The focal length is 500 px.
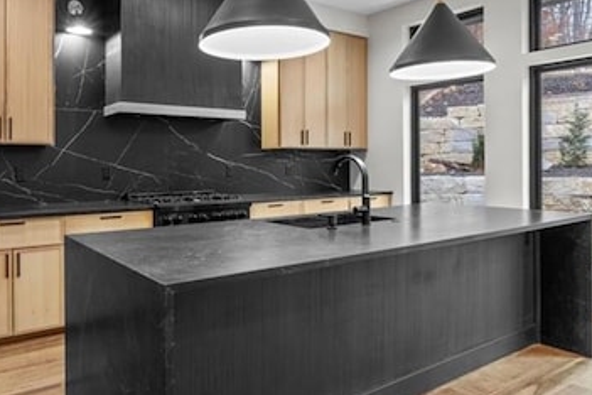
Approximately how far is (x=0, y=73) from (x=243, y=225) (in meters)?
2.21

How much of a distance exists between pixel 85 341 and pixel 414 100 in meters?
4.63

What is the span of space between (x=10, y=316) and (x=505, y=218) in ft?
10.3

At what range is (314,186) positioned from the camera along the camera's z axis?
19.3 feet

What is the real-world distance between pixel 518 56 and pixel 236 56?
3158 millimetres

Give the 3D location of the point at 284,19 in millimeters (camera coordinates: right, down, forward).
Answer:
(-57, -731, 2035)

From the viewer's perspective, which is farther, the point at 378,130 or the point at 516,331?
the point at 378,130

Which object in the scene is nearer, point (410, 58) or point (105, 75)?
point (410, 58)

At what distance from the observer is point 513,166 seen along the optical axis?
15.8 feet

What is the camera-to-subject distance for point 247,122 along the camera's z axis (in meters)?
5.21

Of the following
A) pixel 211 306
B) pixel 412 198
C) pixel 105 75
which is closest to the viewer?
pixel 211 306

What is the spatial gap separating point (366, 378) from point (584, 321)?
5.78ft

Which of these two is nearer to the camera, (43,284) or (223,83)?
(43,284)

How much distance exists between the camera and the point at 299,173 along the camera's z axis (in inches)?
226

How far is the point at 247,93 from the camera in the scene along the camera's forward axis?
522 cm

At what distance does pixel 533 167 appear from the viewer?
4809mm

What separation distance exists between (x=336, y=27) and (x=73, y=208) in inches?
144

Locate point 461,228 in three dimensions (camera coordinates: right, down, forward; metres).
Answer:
(0.79, 0.15, 2.60)

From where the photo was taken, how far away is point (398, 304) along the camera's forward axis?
8.59 feet

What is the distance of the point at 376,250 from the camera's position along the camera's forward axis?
6.50 ft

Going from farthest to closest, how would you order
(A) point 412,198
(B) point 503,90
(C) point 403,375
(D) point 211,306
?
(A) point 412,198 → (B) point 503,90 → (C) point 403,375 → (D) point 211,306

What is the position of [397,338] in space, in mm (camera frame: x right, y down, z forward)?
(485, 700, 2617)

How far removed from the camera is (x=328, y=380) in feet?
7.51
